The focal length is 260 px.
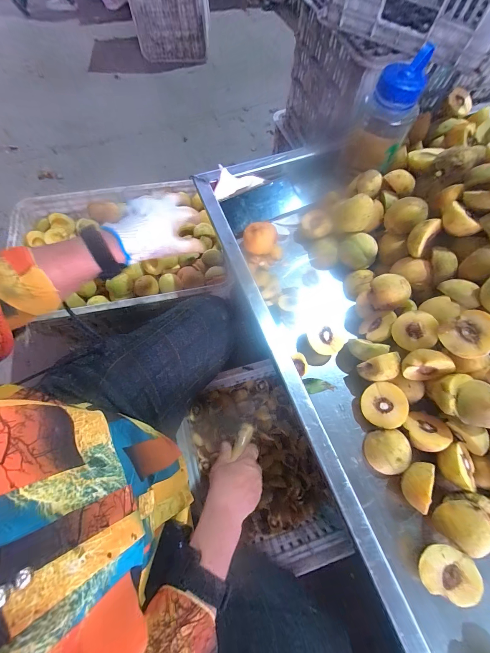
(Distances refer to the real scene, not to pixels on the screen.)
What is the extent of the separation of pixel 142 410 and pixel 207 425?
0.229m

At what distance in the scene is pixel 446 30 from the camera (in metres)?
0.467

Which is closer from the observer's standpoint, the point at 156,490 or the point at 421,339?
the point at 156,490

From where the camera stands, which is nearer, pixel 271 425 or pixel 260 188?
pixel 260 188

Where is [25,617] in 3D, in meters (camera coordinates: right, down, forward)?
(-0.124, 0.164, 0.149)

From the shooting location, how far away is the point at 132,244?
1.085ft

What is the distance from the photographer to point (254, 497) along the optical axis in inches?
13.93

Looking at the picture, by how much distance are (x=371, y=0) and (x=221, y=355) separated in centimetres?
71.2

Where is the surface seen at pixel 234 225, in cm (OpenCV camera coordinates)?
(-2.1, -19.6, 51.3)

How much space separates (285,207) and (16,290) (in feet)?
1.510

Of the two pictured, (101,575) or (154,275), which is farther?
(154,275)

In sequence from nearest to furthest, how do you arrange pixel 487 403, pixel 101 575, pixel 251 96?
pixel 101 575 → pixel 487 403 → pixel 251 96

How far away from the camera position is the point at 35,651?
144 millimetres

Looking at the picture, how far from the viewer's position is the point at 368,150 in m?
0.510

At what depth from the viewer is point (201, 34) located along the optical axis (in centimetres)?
152.1

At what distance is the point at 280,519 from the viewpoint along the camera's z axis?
1.805 feet

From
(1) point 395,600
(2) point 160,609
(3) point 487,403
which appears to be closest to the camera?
(2) point 160,609

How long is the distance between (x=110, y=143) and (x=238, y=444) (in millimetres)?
1488

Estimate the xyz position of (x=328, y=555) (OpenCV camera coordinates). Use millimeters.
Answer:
(140, 384, 442)

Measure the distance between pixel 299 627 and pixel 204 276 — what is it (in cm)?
60.2

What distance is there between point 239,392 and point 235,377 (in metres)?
0.077

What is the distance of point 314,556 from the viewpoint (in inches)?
17.53

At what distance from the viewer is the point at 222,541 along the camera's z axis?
29.3 cm
